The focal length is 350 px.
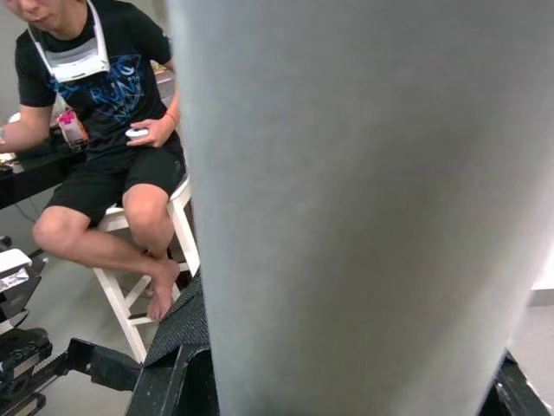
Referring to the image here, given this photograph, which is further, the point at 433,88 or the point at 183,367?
the point at 183,367

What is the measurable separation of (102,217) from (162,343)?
109.7 centimetres

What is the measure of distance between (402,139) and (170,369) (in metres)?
0.055

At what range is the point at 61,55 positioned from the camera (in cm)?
98.2

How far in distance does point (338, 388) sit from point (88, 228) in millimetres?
1105

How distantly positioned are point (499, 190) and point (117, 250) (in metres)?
1.101

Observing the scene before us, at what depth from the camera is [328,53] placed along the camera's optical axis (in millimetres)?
41

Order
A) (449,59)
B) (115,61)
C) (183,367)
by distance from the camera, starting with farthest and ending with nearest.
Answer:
(115,61)
(183,367)
(449,59)

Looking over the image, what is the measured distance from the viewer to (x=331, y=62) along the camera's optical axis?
0.135 ft

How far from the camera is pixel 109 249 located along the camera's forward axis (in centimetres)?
100.3

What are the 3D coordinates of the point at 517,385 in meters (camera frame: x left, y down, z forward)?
(-0.042, 0.032, 0.061)

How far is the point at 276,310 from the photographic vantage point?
2.12 inches

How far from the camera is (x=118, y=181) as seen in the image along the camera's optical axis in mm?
1107

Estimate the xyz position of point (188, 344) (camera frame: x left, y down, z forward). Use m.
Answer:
(0.017, 0.026, 0.065)

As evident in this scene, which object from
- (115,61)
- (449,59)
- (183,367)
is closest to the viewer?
(449,59)

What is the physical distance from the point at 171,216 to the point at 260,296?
1.053m

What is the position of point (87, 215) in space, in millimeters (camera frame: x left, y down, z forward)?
(553, 32, 994)

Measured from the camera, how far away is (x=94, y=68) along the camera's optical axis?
0.998 metres

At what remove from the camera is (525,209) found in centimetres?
4.5

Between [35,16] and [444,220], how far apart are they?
3.834ft

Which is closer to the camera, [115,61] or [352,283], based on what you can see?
[352,283]

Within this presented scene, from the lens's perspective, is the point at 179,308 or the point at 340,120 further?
the point at 179,308

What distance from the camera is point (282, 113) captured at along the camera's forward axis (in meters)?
0.044
